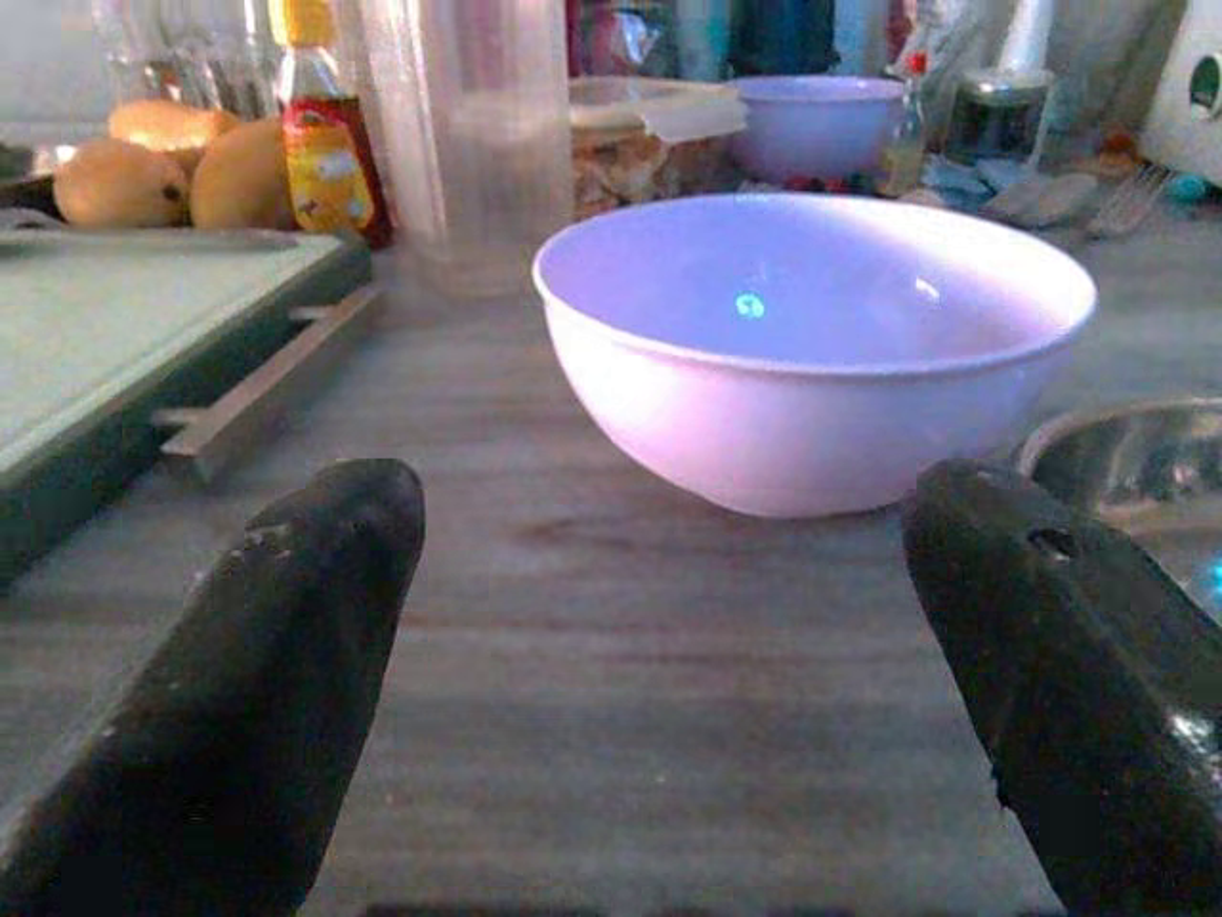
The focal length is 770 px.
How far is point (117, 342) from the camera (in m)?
0.27
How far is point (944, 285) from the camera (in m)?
0.23
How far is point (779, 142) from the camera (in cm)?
48.7
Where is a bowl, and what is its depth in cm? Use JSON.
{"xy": [812, 342], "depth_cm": 25.0}
